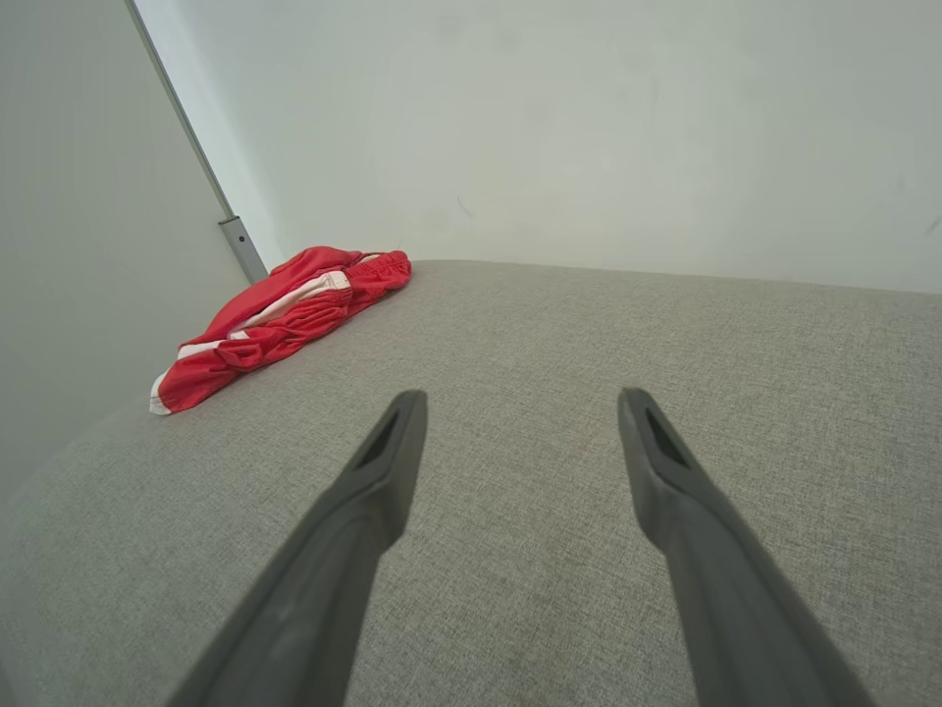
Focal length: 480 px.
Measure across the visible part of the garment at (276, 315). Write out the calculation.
True size ≈ 25.9 cm
Opposite edges: (151, 393), (380, 252)
Size in pixels = sqrt((380 - 151)^2 + (393 - 252)^2) = 269 px
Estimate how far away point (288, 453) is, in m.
0.28
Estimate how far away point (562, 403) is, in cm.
26.2
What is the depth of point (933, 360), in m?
0.24
